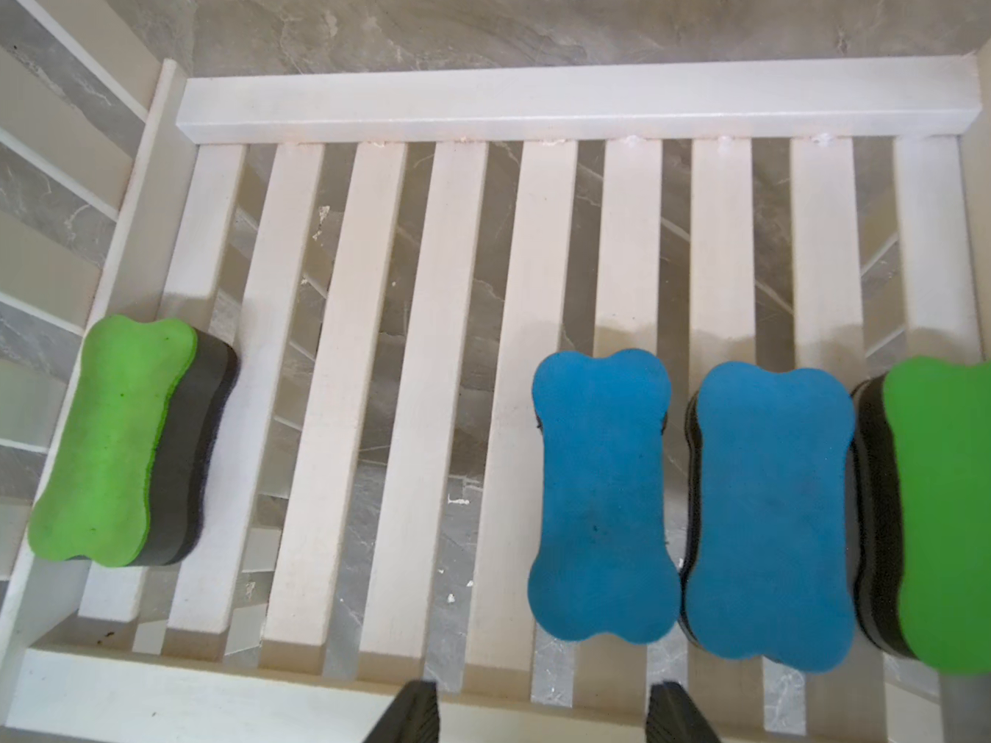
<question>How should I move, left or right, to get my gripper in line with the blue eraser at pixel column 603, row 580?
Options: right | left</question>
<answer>right</answer>
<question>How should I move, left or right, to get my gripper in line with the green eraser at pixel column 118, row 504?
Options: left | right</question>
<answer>left</answer>
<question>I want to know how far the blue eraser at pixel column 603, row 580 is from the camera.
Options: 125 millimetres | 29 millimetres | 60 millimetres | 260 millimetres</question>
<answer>125 millimetres</answer>
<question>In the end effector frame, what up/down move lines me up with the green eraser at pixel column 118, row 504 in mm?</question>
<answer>Up by 6 millimetres</answer>
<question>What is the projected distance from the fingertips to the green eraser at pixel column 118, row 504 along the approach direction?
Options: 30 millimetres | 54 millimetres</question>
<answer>54 millimetres</answer>
